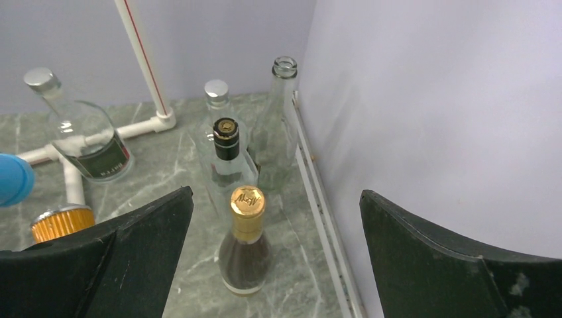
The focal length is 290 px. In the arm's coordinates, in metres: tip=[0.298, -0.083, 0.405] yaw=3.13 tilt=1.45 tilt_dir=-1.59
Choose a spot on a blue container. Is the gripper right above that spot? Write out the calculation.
Blue container: pixel (16, 171)
Going straight down, the gripper lands at: (260, 287)
Gap right in the picture ≈ -0.141 m
Gap up in the picture ≈ 0.011 m
Picture right, in the arm's axes = (cos(yaw), sin(yaw)) = (cos(3.13), sin(3.13)) = (-1.000, 0.012)
Picture up, in the arm's axes = (-sin(yaw), cos(yaw)) = (-0.012, -1.000)
Move = gap right * picture right + gap up * picture up = -0.141 * (-1.000, 0.012) + 0.011 * (-0.012, -1.000) = (0.141, -0.013) m
Target = tip + move = (0.298, -0.083) + (0.141, -0.013) = (0.439, -0.096) m
Distance to move = sqrt(0.141^2 + (-0.013)^2) = 0.142 m
Lined up (within 0.02 m)? 0.142 >= 0.02, so no
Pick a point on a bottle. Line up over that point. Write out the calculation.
Bottle: pixel (87, 140)
Going straight down, the gripper lands at: (260, 287)
Gap right in the picture ≈ -0.288 m
Gap up in the picture ≈ 0.204 m
Picture right, in the arm's axes = (cos(yaw), sin(yaw)) = (cos(3.13), sin(3.13)) = (-1.000, 0.012)
Picture up, in the arm's axes = (-sin(yaw), cos(yaw)) = (-0.012, -1.000)
Move = gap right * picture right + gap up * picture up = -0.288 * (-1.000, 0.012) + 0.204 * (-0.012, -1.000) = (0.286, -0.207) m
Target = tip + move = (0.298, -0.083) + (0.286, -0.207) = (0.584, -0.290) m
Distance to move = sqrt(0.286^2 + (-0.207)^2) = 0.353 m
Lined up before the move (within 0.02 m)? 0.353 >= 0.02, so no
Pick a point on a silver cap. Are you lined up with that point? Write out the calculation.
Silver cap: pixel (42, 81)
Going straight down, the gripper lands at: (260, 287)
Gap right in the picture ≈ -0.300 m
Gap up in the picture ≈ 0.217 m
Picture right, in the arm's axes = (cos(yaw), sin(yaw)) = (cos(3.13), sin(3.13)) = (-1.000, 0.012)
Picture up, in the arm's axes = (-sin(yaw), cos(yaw)) = (-0.012, -1.000)
Move = gap right * picture right + gap up * picture up = -0.300 * (-1.000, 0.012) + 0.217 * (-0.012, -1.000) = (0.297, -0.221) m
Target = tip + move = (0.298, -0.083) + (0.297, -0.221) = (0.595, -0.304) m
Distance to move = sqrt(0.297^2 + (-0.221)^2) = 0.370 m
Lined up (within 0.02 m)? 0.370 >= 0.02, so no
